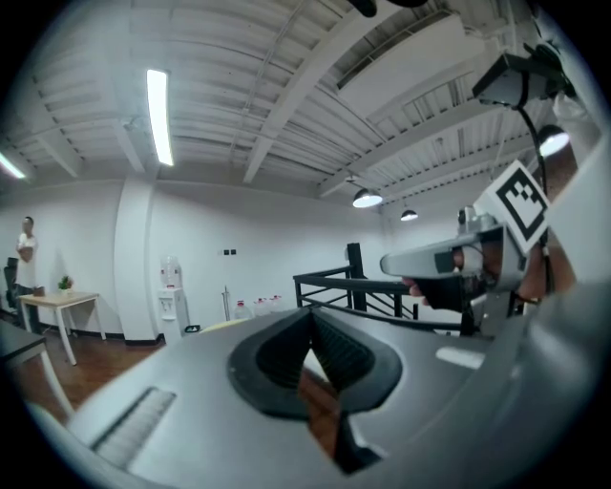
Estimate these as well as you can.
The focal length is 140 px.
the surface at [202, 223] z distance from camera: 1.75m
the surface at [325, 265] depth from viewpoint: 2.88m
farthest of the surface at [312, 221] and the surface at [365, 252]: the surface at [365, 252]
greater camera distance (the surface at [302, 239], the surface at [389, 190]): the surface at [389, 190]
the surface at [280, 272] distance from lens: 2.33m
